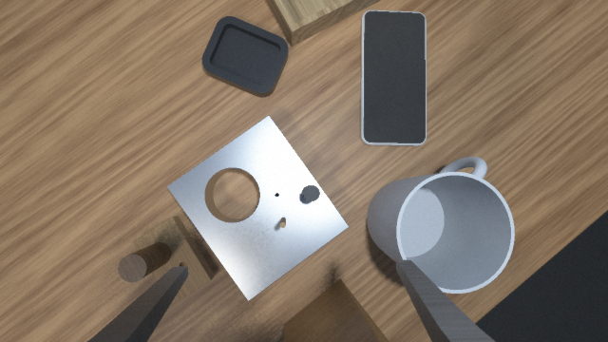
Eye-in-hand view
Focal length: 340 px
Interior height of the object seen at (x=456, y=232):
10.5 centimeters
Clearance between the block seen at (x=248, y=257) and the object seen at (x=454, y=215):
2.5 centimeters
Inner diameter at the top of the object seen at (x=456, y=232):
8.8 centimeters
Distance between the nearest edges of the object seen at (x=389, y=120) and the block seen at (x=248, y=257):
6.9 centimeters
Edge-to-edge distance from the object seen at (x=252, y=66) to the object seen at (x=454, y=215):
15.6 centimeters
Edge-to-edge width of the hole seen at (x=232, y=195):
5.3 centimeters
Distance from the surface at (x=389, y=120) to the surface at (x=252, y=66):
15.9 centimeters
